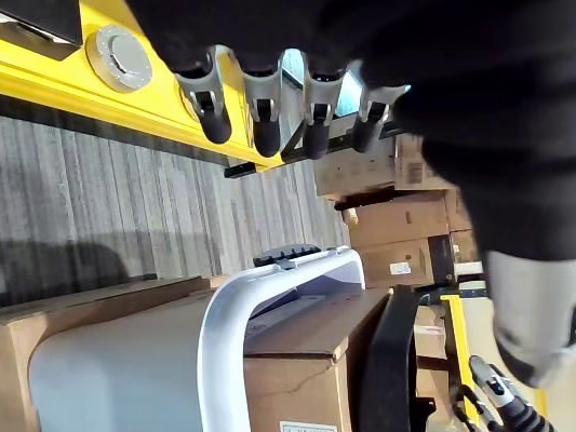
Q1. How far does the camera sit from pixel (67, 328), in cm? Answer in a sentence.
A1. From where the picture was taken, pixel (67, 328) is about 37.1 cm away.

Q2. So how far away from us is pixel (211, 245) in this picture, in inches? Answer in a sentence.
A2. The camera is separated from pixel (211, 245) by 33.7 in.

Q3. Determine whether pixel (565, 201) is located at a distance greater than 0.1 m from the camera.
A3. no

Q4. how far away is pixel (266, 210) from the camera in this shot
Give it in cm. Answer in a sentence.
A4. The range from the camera to pixel (266, 210) is 108.8 cm.

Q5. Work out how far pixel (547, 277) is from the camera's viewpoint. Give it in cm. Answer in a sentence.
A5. In camera coordinates, pixel (547, 277) has a depth of 9.1 cm.

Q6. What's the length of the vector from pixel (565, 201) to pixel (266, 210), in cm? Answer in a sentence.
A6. The real-world distance between pixel (565, 201) and pixel (266, 210) is approximately 102.4 cm.

